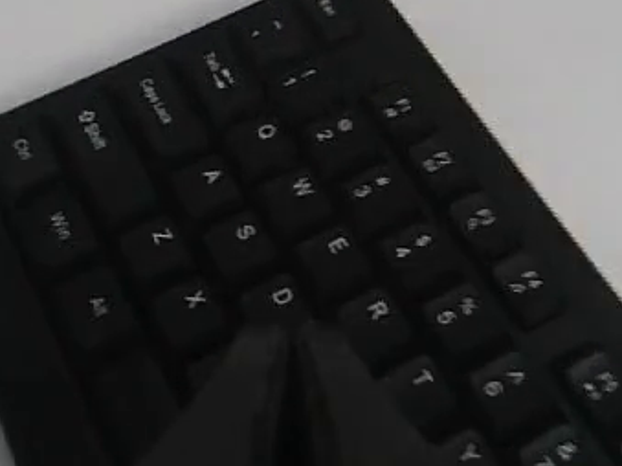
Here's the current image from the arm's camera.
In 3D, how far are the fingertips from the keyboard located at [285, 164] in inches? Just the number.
4.9

